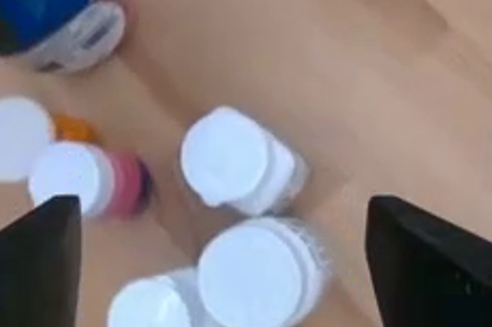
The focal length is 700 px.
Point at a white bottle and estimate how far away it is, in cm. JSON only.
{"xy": [244, 172], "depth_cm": 29.9}
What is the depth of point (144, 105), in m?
0.41
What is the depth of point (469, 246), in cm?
8.6
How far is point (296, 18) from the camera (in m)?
0.39
